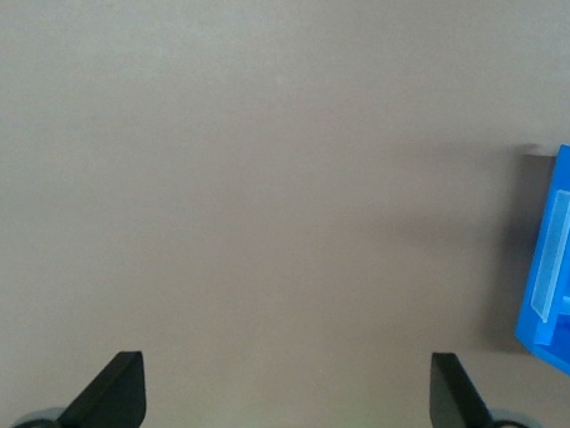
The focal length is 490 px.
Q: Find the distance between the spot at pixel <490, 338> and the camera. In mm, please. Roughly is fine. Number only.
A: 605
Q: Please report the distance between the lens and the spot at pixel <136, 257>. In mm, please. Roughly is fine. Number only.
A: 641
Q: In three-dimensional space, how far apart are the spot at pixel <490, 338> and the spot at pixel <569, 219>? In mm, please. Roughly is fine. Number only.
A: 196
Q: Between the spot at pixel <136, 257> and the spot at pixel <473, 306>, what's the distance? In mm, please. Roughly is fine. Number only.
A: 434
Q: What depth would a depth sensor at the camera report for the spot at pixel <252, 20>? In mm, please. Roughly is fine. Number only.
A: 542
